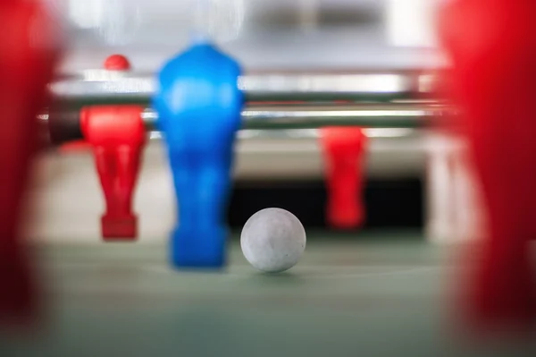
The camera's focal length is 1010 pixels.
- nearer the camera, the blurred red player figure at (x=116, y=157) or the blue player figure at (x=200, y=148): blue player figure
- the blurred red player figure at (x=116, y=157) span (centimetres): 11.4
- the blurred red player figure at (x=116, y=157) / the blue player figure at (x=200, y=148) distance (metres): 0.125
